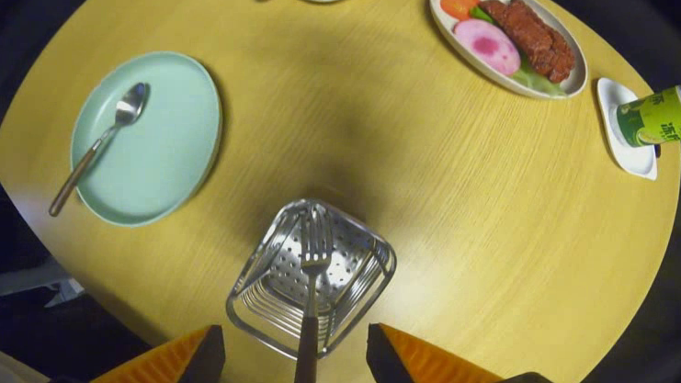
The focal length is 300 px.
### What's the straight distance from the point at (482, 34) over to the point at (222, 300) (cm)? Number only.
41.5

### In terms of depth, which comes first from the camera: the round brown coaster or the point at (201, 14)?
round brown coaster not visible

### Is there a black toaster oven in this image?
no

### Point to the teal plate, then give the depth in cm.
(168, 140), 26.2 centimetres

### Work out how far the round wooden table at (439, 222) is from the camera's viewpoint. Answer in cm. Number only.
25.5

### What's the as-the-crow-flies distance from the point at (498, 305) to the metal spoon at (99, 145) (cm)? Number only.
45.1

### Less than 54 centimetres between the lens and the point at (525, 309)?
yes

